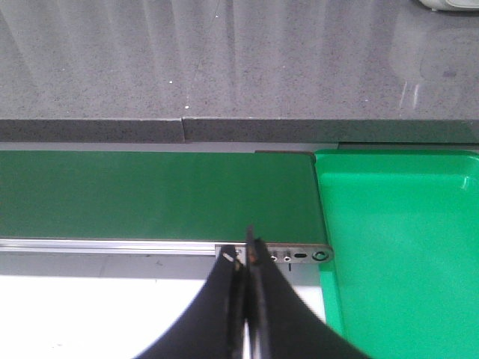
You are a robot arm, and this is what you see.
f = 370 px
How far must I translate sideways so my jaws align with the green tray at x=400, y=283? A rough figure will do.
Right by 175 millimetres.
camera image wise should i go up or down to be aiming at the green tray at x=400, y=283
Down.
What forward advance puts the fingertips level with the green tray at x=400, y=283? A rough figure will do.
244 millimetres.
